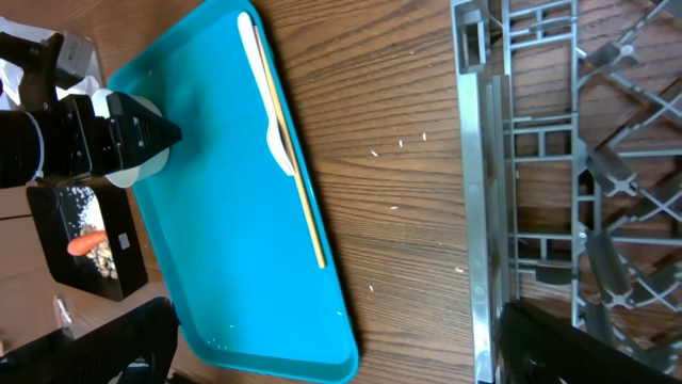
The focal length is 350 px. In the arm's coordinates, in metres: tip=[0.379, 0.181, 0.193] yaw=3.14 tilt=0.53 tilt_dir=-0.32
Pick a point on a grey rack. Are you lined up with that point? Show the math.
Grey rack: at (486, 36)
Where the gripper would land: (467, 177)
Offset right in the image ≈ 0.014 m
Offset up in the image ≈ 0.087 m
Image right, in the arm's axes = (cos(yaw), sin(yaw)) = (cos(3.14), sin(3.14)) = (-1.000, 0.002)
Image up, in the arm's axes = (-sin(yaw), cos(yaw)) = (-0.002, -1.000)
Move = offset right × image right + offset up × image up = 0.014 × (-1.000, 0.002) + 0.087 × (-0.002, -1.000) = (-0.014, -0.087) m
New position = tip + move = (0.379, 0.181) + (-0.014, -0.087) = (0.365, 0.094) m
Distance to move = √((-0.014)² + (-0.087)²) = 0.088 m
Lined up (within 0.02 m)? 0.088 ≥ 0.02, so no
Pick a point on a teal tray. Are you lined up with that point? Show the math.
Teal tray: at (259, 302)
Where the gripper would land: (467, 177)
Offset right in the image ≈ -0.222 m
Offset up in the image ≈ -0.181 m
Image right, in the arm's axes = (cos(yaw), sin(yaw)) = (cos(3.14), sin(3.14)) = (-1.000, 0.002)
Image up, in the arm's axes = (-sin(yaw), cos(yaw)) = (-0.002, -1.000)
Move = offset right × image right + offset up × image up = -0.222 × (-1.000, 0.002) + (-0.181) × (-0.002, -1.000) = (0.222, 0.181) m
New position = tip + move = (0.379, 0.181) + (0.222, 0.181) = (0.601, 0.362) m
Distance to move = √(0.222² + 0.181²) = 0.286 m
Lined up (within 0.02 m)? 0.286 ≥ 0.02, so no
